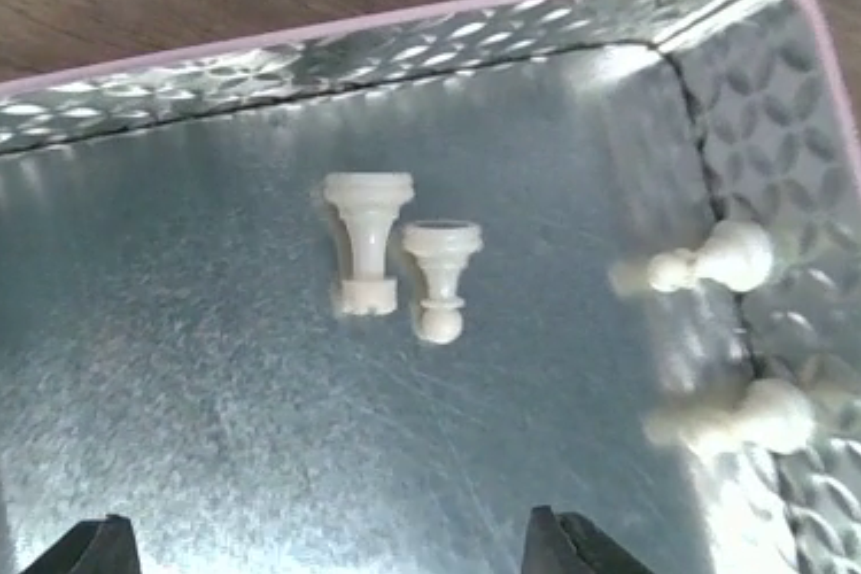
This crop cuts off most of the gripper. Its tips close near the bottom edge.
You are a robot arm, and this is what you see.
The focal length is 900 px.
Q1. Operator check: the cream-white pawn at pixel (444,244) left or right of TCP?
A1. right

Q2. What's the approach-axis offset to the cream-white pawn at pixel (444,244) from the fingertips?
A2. 4 inches

